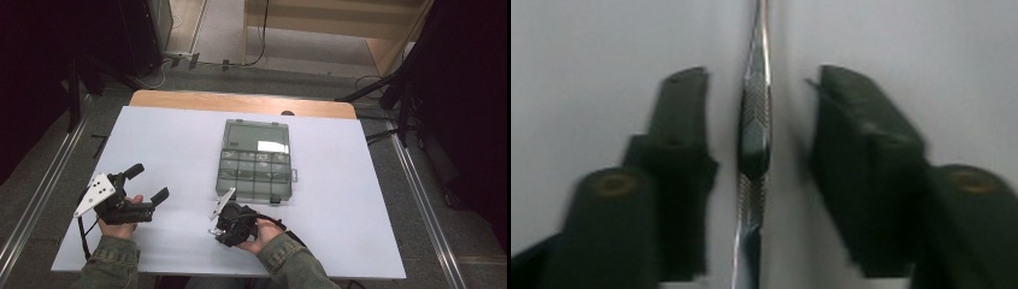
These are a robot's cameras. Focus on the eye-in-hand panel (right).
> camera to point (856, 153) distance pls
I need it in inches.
about 3.1 inches
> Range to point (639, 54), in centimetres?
about 11.2 centimetres
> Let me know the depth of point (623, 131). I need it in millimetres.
about 112 millimetres
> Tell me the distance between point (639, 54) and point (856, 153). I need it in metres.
about 0.060 metres
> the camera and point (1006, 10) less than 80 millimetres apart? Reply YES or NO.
NO
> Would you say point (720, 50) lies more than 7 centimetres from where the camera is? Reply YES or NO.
YES
